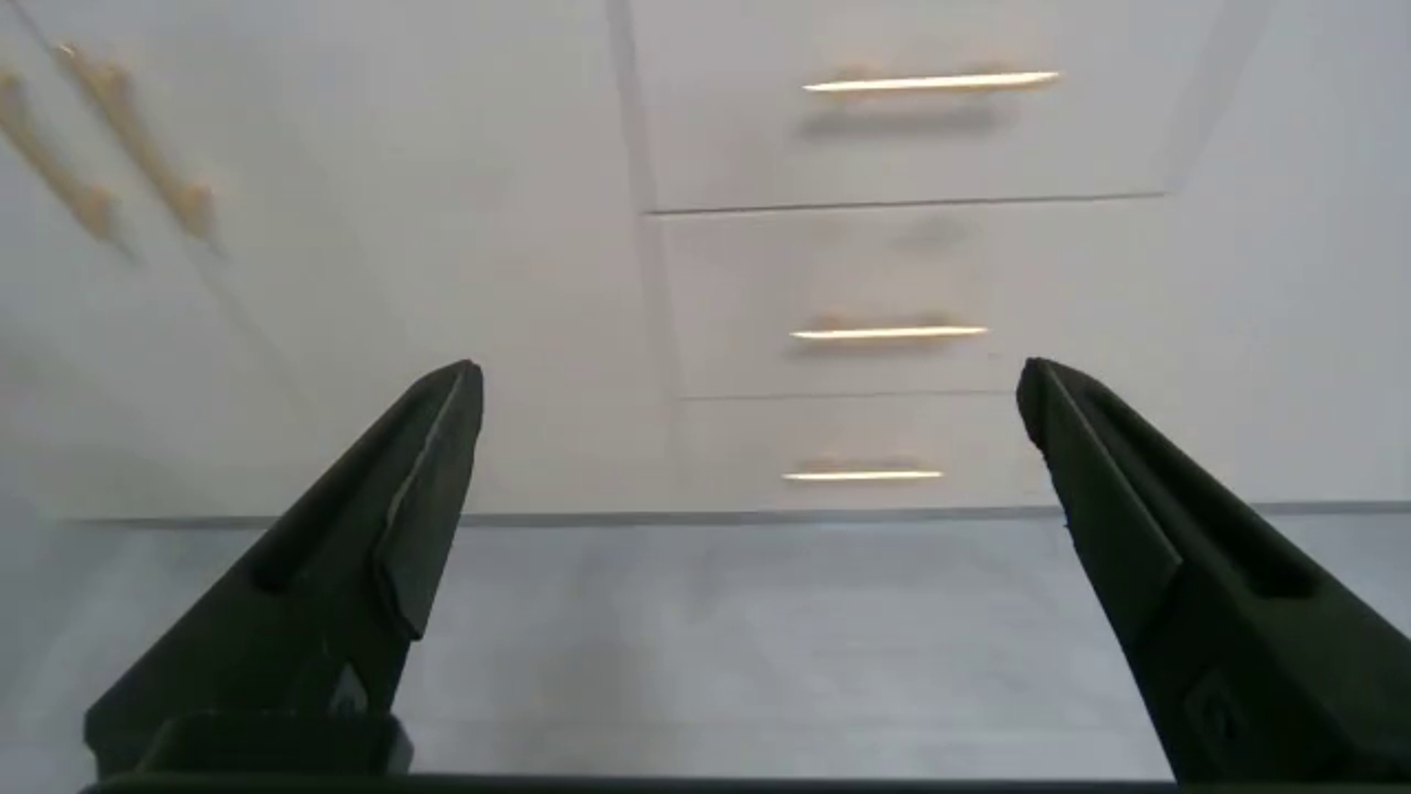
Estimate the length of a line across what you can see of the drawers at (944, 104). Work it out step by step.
Actual size ≈ 41.2 cm
Endpoints: (642, 104), (1202, 104)
Apparent size = 1202 - 642 = 560 px
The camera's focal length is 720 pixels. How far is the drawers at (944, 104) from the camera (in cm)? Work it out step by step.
Distance from the camera = focal length * actual size / apparent size = 720 * 41.2 / 560 = 53.0 cm
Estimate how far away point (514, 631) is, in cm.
91.8
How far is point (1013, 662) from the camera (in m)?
0.878
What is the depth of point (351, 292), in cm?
64.2
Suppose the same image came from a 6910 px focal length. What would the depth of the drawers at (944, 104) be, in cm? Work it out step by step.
Distance from the camera = focal length * actual size / apparent size = 6910 * 41.2 / 560 = 508.4 cm
